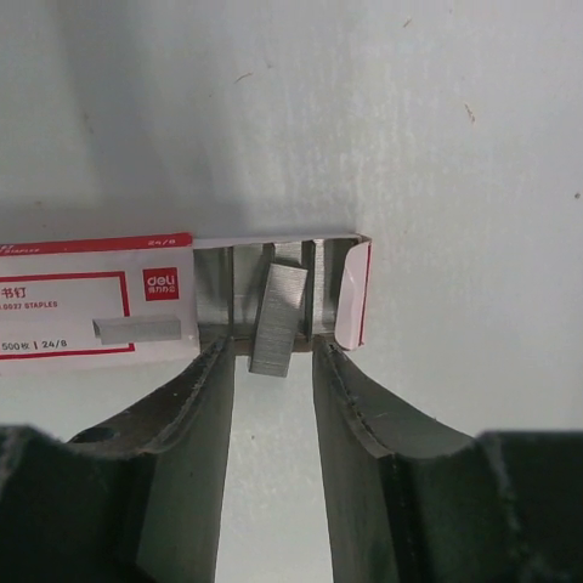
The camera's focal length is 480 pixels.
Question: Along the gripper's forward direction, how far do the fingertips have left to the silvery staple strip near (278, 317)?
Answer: Around 0.9 cm.

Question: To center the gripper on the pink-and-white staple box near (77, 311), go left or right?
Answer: Left.

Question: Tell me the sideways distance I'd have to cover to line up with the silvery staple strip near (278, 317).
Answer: 0.2 cm to the right.

